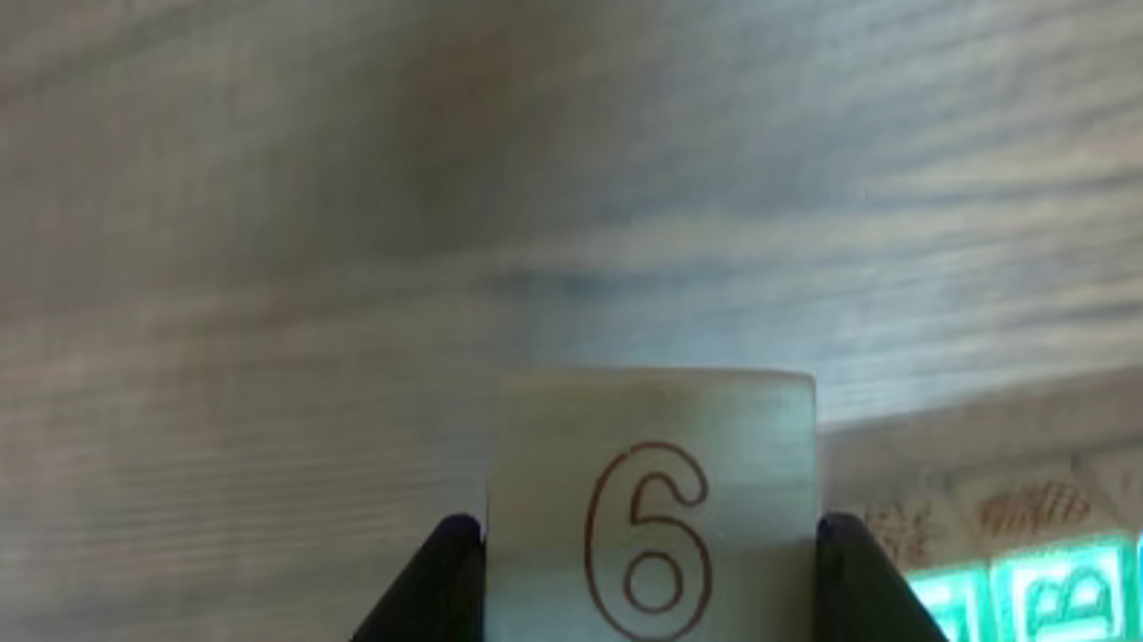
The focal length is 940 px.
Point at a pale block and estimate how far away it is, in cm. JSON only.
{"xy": [652, 478], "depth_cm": 8.3}
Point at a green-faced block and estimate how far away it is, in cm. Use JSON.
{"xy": [1066, 585], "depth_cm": 19.6}
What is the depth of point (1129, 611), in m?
0.20
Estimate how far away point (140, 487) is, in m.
0.22
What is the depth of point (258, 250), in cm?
20.3
